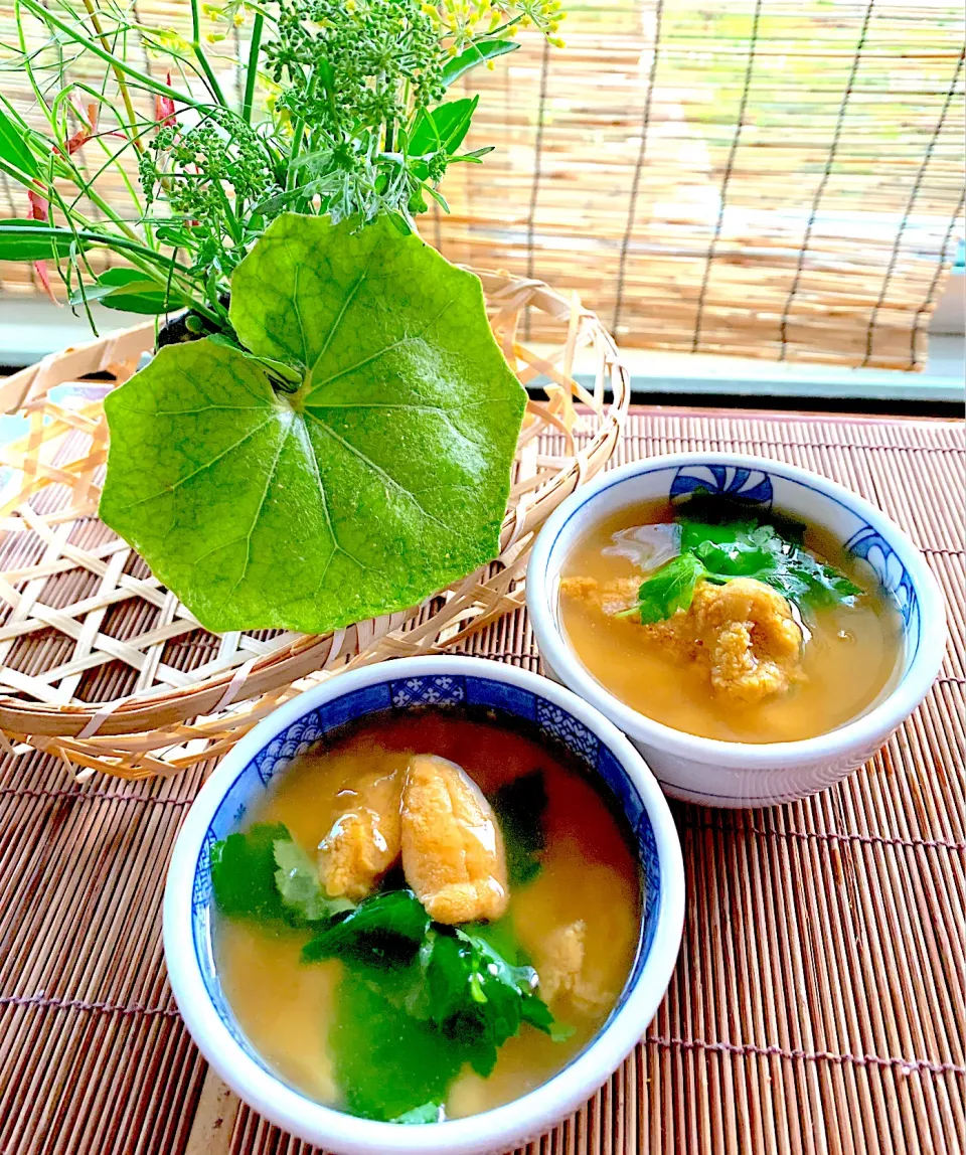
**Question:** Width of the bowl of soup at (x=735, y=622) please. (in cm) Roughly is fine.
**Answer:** 12 centimetres

